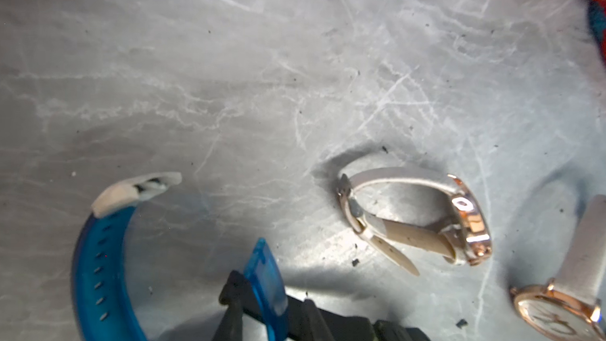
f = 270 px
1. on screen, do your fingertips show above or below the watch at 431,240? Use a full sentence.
In the image, the fingertips are below the watch at 431,240.
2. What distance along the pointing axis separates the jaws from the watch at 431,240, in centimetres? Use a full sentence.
Looking down the gripper's axis, the fingertips are behind the watch at 431,240 by 3.1 cm.
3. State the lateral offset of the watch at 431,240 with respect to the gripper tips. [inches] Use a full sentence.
The sideways correction needed to align the end effector with the watch at 431,240 is 2.8 in right.
